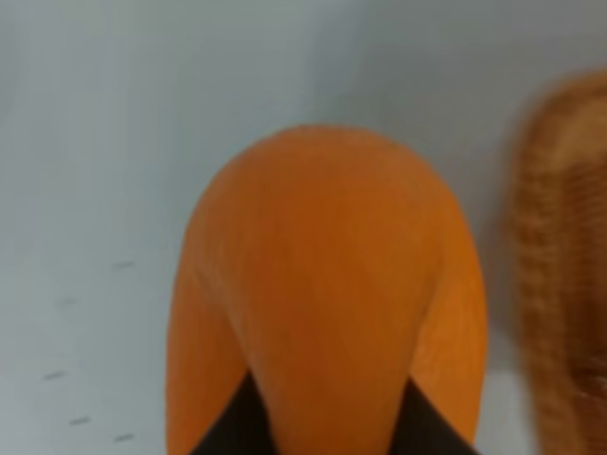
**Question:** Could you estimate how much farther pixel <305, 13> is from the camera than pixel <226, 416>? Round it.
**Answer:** 24 cm

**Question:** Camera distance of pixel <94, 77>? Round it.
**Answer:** 32 cm

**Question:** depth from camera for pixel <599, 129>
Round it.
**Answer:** 30 cm

